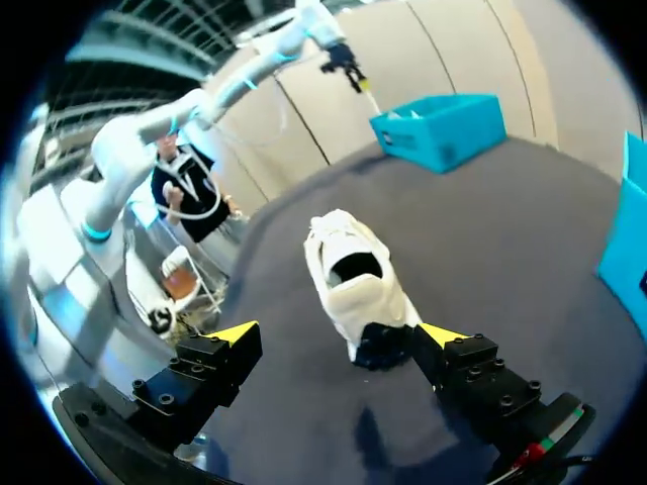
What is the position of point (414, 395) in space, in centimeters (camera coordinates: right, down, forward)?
(8.1, 15.3, 17.2)

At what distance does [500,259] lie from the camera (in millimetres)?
230

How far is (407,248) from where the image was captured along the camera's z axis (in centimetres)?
33.7

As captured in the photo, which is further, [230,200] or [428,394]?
[230,200]

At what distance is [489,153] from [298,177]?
68.67 inches

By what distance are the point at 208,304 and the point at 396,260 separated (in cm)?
235.0

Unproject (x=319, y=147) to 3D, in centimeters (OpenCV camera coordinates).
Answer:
(-15.2, -89.9, 172.2)

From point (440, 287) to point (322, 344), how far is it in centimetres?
17.8

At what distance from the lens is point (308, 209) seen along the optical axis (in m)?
0.664

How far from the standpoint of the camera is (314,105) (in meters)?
1.505

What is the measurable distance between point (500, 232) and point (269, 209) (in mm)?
860

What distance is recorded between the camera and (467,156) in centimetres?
43.2

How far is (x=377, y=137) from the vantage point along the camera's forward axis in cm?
69.5

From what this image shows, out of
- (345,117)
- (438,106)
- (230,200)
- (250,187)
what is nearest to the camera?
(438,106)

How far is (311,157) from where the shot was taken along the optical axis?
179.3 centimetres

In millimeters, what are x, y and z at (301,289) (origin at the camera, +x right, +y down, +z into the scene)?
(-66, 76, 390)

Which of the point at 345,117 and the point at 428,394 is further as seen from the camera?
the point at 345,117

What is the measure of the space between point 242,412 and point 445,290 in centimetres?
34.8

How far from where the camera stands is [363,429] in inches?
6.44

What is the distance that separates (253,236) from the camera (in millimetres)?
740

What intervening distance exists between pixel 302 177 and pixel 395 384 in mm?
1958

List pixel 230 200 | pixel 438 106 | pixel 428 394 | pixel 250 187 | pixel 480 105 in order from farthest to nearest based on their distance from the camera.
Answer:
1. pixel 250 187
2. pixel 230 200
3. pixel 438 106
4. pixel 480 105
5. pixel 428 394
